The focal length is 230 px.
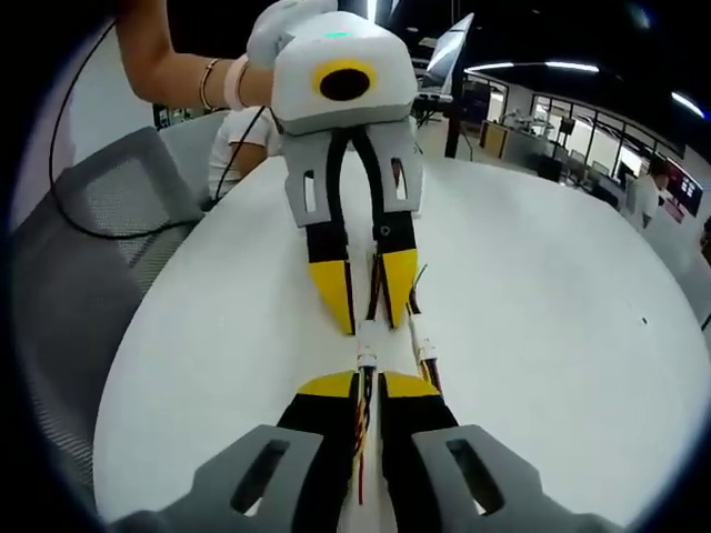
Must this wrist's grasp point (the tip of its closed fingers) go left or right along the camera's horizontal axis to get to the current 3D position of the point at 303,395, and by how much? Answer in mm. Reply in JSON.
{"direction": "left", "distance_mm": 35}

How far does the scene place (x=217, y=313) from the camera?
155 millimetres

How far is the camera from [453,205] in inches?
11.57

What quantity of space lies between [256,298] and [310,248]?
7.0 cm

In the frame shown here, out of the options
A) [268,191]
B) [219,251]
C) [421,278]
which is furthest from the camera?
[268,191]

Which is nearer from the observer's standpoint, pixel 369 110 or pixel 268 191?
pixel 369 110

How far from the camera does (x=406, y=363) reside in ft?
0.436

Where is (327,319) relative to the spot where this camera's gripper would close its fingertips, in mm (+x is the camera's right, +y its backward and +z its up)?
(-36, -30, 21)

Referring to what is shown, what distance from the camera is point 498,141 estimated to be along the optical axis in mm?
3512

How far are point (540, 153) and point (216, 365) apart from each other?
538.2cm

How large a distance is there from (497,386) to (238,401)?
0.522 feet

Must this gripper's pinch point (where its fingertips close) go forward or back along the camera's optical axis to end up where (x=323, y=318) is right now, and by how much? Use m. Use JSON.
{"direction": "forward", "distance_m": 0.031}

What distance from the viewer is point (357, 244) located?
0.221 metres

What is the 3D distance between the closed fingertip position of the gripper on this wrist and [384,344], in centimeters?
1.7

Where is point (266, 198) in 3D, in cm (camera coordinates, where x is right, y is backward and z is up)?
(-13.8, -30.3, 10.3)

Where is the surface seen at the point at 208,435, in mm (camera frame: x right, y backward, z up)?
(-90, -87, -97)

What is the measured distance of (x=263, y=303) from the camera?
165mm

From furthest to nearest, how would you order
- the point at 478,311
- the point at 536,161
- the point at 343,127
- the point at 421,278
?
the point at 536,161 > the point at 421,278 > the point at 478,311 > the point at 343,127

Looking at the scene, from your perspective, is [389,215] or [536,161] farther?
[536,161]

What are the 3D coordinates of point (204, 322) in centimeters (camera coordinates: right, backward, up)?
(-12.2, -14.8, -4.1)

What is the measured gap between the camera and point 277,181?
0.353 meters

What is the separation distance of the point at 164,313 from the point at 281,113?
186mm

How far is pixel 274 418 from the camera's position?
0.104m

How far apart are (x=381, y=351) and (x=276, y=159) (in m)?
0.491

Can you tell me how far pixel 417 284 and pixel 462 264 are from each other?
5.6cm

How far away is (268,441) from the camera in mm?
53

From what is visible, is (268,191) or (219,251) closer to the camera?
(219,251)
